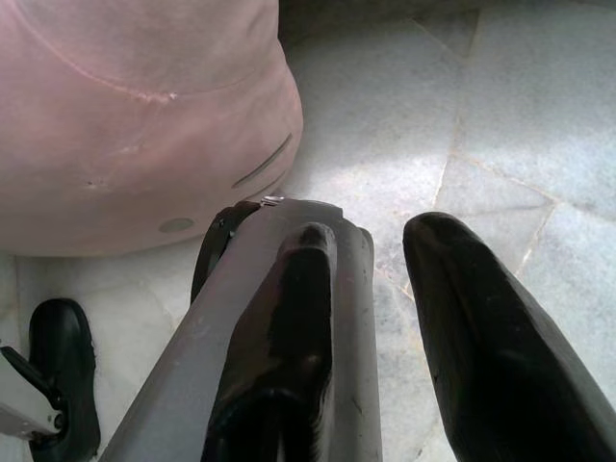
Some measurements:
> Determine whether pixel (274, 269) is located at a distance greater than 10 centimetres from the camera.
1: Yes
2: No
2
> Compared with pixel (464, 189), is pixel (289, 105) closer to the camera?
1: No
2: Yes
2
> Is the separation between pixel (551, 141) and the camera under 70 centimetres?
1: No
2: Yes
2
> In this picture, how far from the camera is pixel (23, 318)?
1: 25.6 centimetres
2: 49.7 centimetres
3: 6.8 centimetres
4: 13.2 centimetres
2
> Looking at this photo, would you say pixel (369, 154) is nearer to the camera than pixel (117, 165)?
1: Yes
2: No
2
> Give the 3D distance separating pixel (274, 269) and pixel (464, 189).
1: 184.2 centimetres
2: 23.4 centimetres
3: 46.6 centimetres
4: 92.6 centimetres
3
